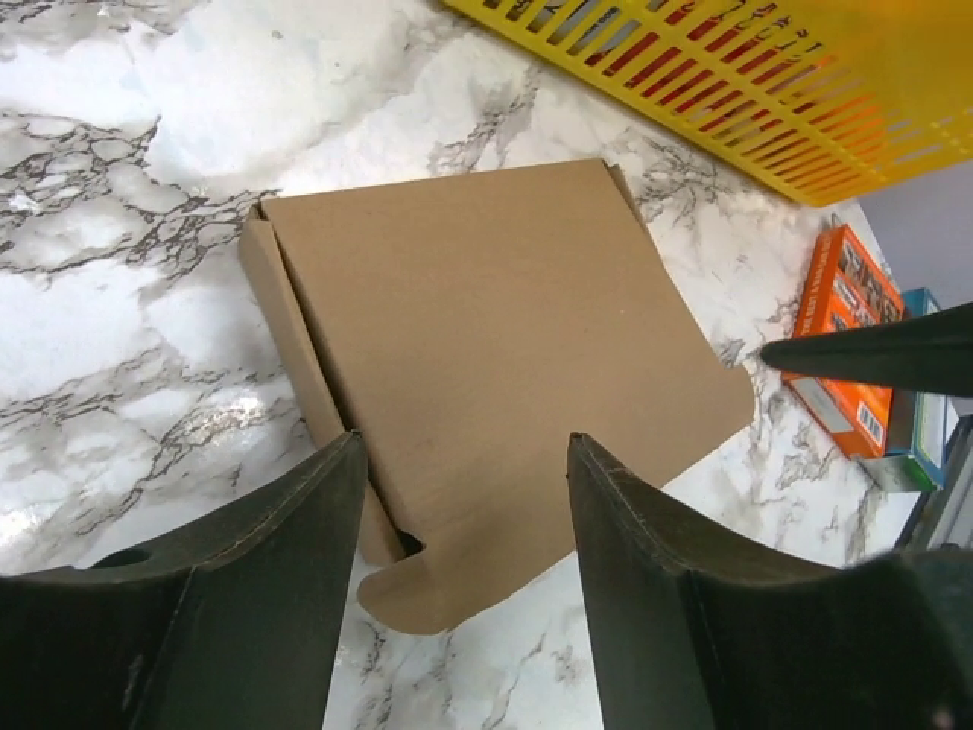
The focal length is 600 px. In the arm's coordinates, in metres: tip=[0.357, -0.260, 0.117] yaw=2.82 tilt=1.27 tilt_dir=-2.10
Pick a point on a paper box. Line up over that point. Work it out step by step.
Paper box: pixel (487, 336)
Going straight down, the gripper lands at: (379, 476)
Gap right in the image ≈ 0.041 m
Gap up in the image ≈ 0.057 m
Image right, in the arm's axes = (cos(yaw), sin(yaw)) = (cos(2.82), sin(2.82)) = (-0.949, 0.316)
Image up, in the arm's axes = (-sin(yaw), cos(yaw)) = (-0.316, -0.949)
Move = gap right * image right + gap up * image up = 0.041 * (-0.949, 0.316) + 0.057 * (-0.316, -0.949) = (-0.057, -0.041) m
New position = tip + move = (0.357, -0.260) + (-0.057, -0.041) = (0.300, -0.301) m
Length of the move = sqrt((-0.057)^2 + (-0.041)^2) = 0.070 m
Lined up already (within 0.02 m)? 0.070 >= 0.02, so no
